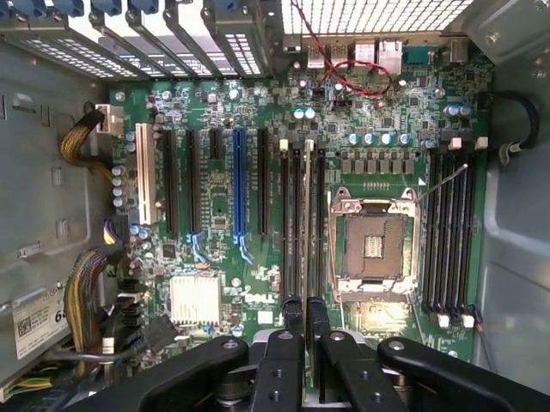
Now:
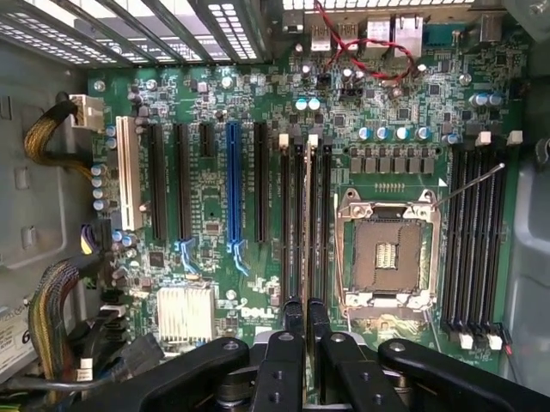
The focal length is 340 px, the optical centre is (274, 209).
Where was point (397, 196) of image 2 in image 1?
[382, 193]
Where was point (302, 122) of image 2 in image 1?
[299, 129]
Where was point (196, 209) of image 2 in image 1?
[205, 206]
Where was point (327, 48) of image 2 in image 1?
[321, 65]
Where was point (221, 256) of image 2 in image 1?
[227, 247]
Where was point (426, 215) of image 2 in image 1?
[408, 210]
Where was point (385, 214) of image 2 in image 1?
[372, 209]
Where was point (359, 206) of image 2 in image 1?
[350, 202]
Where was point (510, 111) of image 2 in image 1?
[479, 120]
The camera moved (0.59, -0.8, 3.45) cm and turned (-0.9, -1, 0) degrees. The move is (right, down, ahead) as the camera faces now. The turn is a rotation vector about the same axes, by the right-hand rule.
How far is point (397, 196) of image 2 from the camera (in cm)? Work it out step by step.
In image 1: (382, 193)
Lens distortion: small
With the camera's turn undone = (382, 193) rotated by (0.9, 1, 0) degrees = (389, 188)
Parallax in x = 389 − 397 = -8 px, too small to triangulate
Depth ≈ 25.2 cm
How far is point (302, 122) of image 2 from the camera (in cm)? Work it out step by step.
In image 1: (299, 129)
Lens distortion: small
With the camera's turn undone = (299, 129) rotated by (0.9, 1, 0) degrees = (305, 123)
Parallax in x = 305 − 302 = 3 px, too small to triangulate
Depth ≈ 25.1 cm
